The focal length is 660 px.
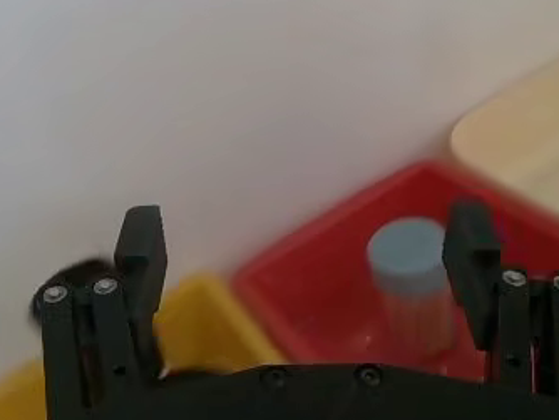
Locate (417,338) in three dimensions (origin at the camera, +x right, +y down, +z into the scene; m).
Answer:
(0.087, 0.081, 0.420)

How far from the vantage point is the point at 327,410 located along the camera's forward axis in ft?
0.372

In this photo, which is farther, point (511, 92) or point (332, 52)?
point (511, 92)

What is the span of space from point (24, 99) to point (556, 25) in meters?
0.427

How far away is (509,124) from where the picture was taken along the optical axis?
53.9 centimetres

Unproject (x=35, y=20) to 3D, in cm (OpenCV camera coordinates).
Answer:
(-12.4, -9.7, 33.1)

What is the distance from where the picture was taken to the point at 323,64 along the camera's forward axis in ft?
1.440

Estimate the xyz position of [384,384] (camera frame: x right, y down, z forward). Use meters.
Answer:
(0.018, 0.030, 0.118)

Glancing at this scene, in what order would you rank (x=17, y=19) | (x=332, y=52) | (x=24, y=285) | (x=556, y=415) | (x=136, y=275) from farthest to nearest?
(x=332, y=52), (x=24, y=285), (x=17, y=19), (x=136, y=275), (x=556, y=415)

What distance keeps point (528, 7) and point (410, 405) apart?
481 mm

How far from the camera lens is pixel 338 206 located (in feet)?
1.601

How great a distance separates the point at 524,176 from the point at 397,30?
0.632 feet

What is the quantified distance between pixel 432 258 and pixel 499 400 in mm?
285

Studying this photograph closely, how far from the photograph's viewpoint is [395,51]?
1.536ft

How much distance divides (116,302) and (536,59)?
493 millimetres

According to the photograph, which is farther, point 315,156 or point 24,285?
point 315,156

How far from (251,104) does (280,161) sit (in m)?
0.049

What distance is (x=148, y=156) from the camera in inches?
15.56

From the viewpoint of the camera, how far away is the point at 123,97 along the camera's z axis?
0.372 m

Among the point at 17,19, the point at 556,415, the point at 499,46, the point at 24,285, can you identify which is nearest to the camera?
the point at 556,415

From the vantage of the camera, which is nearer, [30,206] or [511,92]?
[30,206]

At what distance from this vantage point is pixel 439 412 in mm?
113

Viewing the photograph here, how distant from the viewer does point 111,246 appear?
1.332 feet
